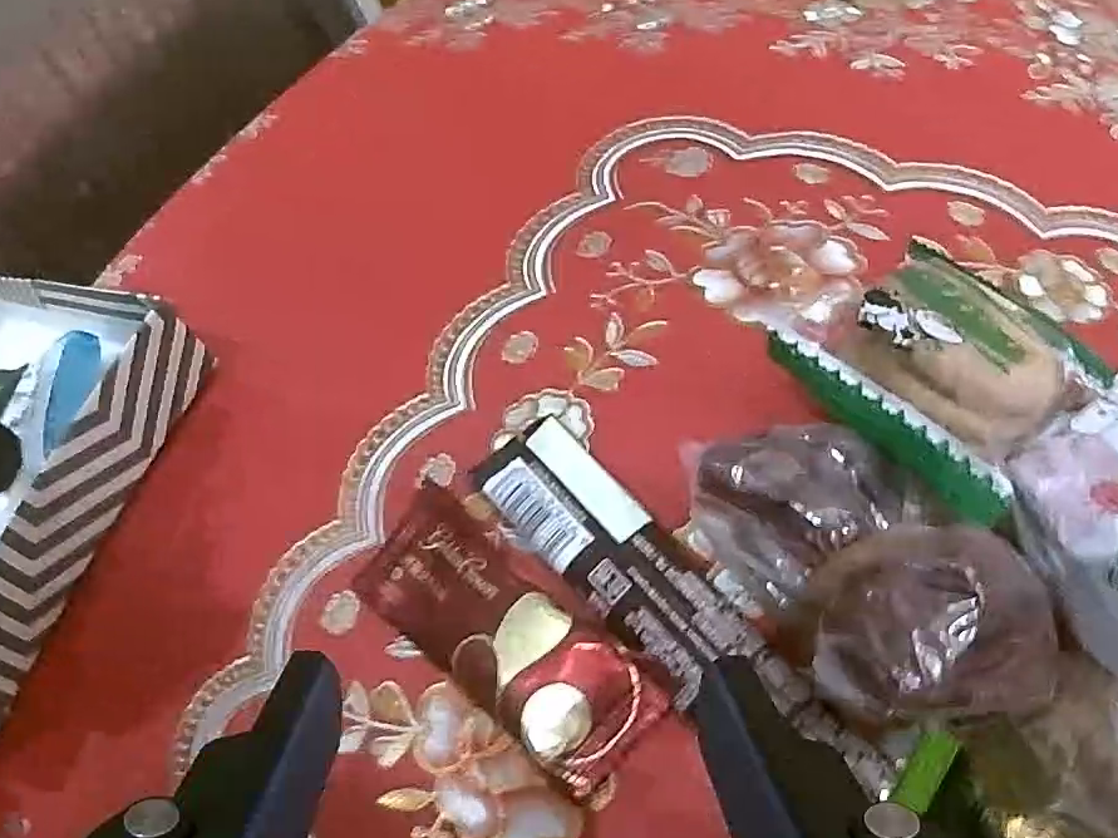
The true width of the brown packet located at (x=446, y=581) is 30 millimetres.
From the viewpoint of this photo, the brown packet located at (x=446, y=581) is 188 millimetres away.
